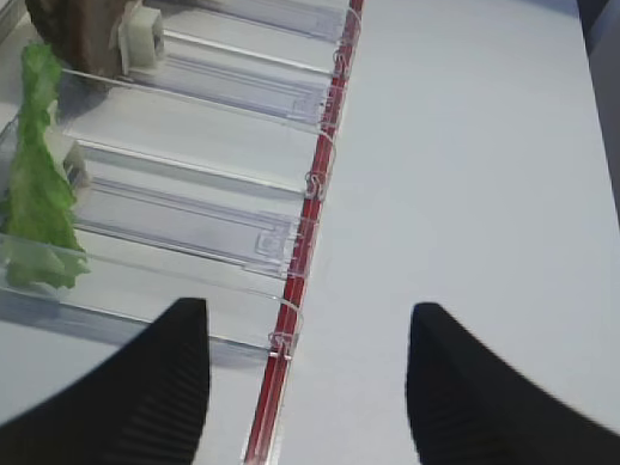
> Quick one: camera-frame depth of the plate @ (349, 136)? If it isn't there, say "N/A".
N/A
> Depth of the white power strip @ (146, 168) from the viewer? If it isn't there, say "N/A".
N/A
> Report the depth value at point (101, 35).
around 342 mm
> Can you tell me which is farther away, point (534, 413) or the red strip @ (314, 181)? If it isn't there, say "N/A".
the red strip @ (314, 181)
